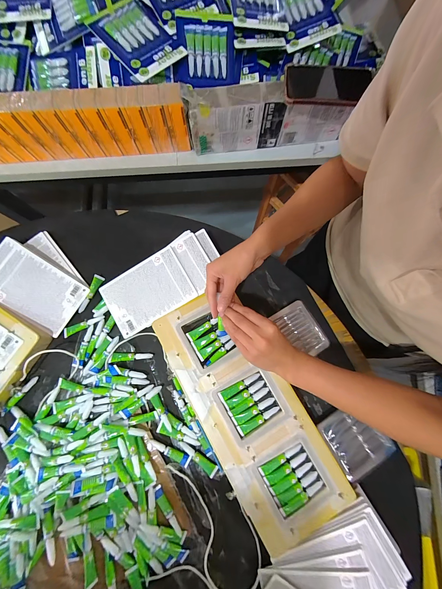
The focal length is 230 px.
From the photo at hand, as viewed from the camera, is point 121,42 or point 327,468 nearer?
point 327,468

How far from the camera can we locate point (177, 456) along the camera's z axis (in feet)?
1.342

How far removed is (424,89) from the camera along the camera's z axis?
16.9 centimetres

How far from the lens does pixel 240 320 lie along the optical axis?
1.135 feet

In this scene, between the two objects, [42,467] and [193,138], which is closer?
[42,467]

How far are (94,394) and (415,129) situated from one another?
564 millimetres

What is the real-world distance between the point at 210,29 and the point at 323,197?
41.5 cm

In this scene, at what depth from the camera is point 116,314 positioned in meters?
0.452

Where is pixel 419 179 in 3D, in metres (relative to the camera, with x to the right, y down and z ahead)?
(0.180, -0.104, 0.208)

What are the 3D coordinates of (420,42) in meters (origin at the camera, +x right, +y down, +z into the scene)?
(0.148, -0.187, 0.169)

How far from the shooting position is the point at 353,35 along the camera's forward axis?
0.535 meters

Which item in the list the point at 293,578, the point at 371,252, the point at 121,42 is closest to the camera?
the point at 371,252

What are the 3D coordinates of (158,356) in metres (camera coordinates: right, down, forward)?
(-0.125, 0.123, 0.456)

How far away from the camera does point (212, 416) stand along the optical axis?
1.305ft

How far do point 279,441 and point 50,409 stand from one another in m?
0.418

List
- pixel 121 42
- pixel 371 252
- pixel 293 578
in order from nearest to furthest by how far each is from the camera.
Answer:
pixel 371 252 → pixel 293 578 → pixel 121 42

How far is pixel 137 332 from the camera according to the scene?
0.445 metres

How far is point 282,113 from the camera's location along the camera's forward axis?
445 millimetres

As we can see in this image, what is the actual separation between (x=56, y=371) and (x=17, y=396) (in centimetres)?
7.1

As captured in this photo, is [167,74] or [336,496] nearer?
[336,496]

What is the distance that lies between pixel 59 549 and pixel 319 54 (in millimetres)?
1062

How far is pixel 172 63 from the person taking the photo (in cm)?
44.2

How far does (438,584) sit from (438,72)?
1.174 meters
